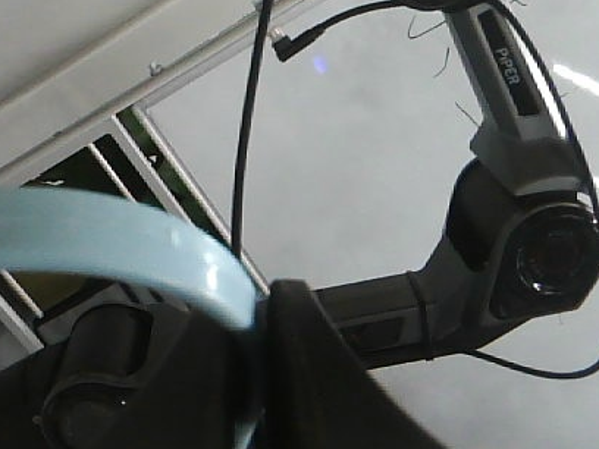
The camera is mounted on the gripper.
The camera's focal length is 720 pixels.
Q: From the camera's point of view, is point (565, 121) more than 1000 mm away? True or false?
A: False.
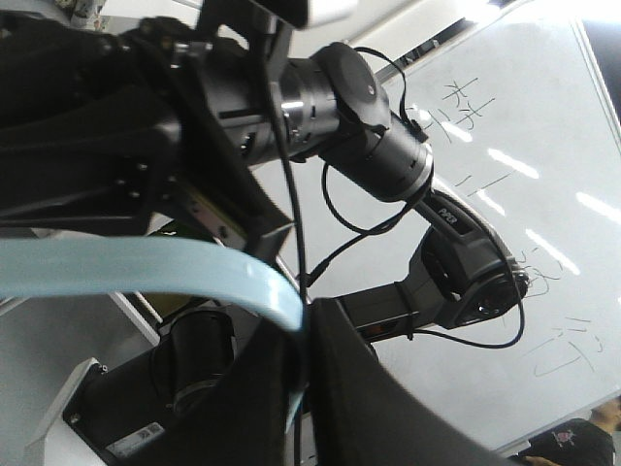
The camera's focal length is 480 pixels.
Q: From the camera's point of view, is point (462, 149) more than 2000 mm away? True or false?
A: False.
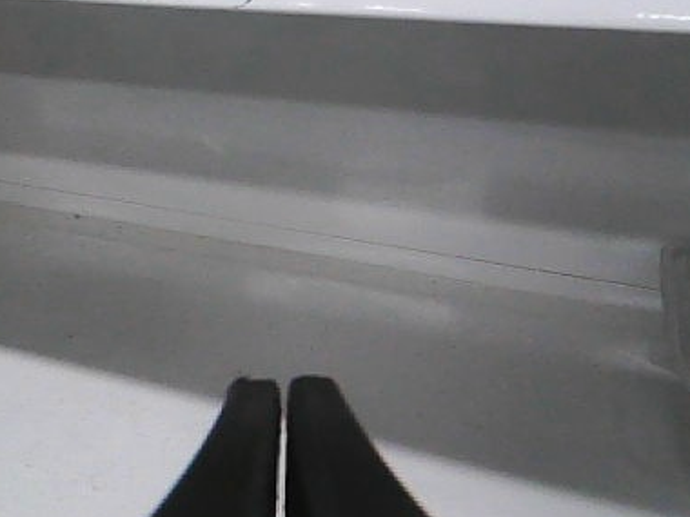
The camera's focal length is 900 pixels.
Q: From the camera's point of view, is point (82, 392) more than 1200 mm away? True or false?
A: False.
